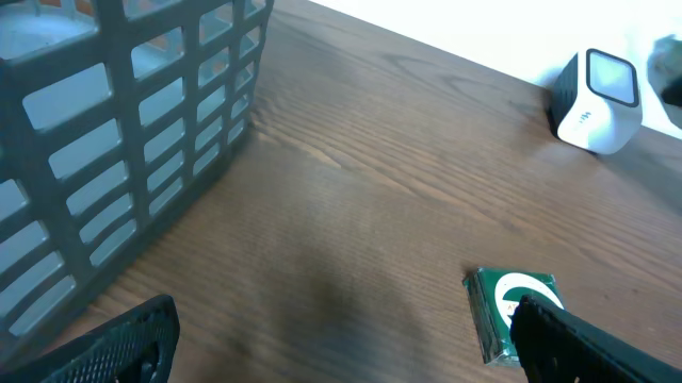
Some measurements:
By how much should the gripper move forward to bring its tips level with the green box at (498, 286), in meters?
0.120 meters forward.

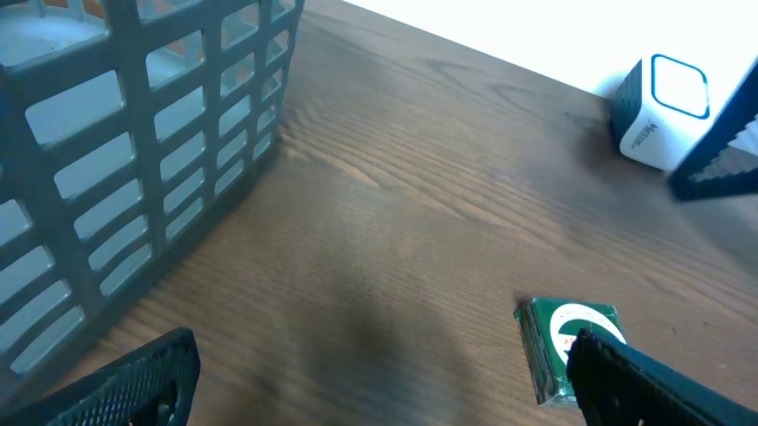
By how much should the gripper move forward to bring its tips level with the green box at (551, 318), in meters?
0.121 meters forward.

